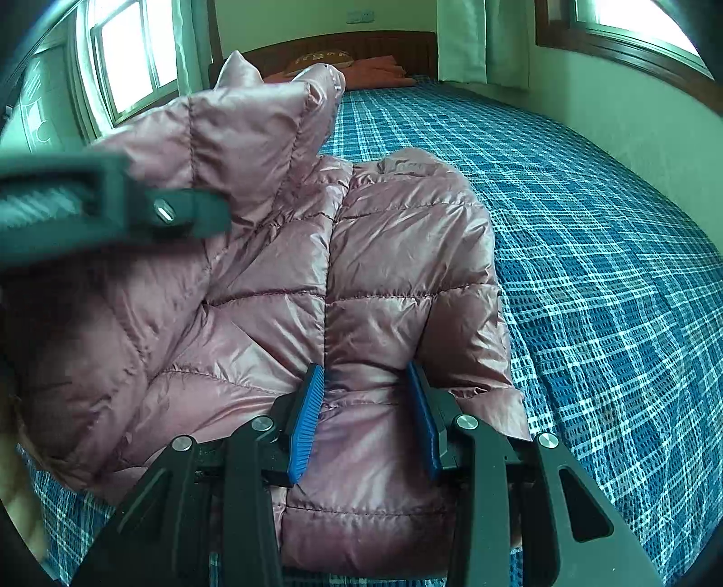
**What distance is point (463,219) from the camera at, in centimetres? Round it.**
13

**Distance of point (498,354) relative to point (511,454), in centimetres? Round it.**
5

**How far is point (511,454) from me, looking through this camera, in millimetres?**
63

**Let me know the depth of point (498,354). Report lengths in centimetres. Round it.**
10

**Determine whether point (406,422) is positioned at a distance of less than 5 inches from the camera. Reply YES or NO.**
YES

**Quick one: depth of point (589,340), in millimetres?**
144

